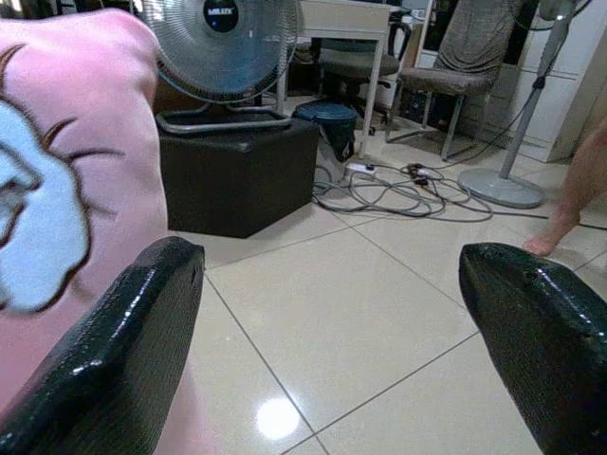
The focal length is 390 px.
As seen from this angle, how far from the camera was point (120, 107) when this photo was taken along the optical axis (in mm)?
187

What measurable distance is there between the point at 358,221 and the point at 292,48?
57.5 centimetres

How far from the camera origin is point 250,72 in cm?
106.5

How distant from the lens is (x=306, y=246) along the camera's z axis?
3.756 ft

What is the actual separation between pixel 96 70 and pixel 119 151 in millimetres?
39

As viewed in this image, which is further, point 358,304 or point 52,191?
point 358,304

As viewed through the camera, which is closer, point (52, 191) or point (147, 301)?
point (147, 301)

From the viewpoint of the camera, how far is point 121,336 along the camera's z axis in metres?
0.061

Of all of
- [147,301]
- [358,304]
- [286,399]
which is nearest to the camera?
[147,301]

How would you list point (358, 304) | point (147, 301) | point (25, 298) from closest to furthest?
point (147, 301)
point (25, 298)
point (358, 304)

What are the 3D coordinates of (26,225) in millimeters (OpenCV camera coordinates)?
(-118, 0, 164)

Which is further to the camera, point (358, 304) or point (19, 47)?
point (358, 304)

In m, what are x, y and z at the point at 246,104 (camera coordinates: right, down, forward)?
(-0.193, -0.406, 1.297)

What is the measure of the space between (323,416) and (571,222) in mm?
984

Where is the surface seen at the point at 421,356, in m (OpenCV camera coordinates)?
(0.260, 0.290, 0.845)

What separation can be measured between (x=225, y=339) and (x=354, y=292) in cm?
34.7

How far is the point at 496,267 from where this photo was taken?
85 millimetres

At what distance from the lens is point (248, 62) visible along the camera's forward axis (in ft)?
3.449

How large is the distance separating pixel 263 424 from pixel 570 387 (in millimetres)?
733

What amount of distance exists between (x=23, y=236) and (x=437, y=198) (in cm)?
147.1

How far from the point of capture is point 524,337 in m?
0.075

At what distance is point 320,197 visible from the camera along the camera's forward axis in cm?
141.7

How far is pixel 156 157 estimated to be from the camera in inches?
8.10
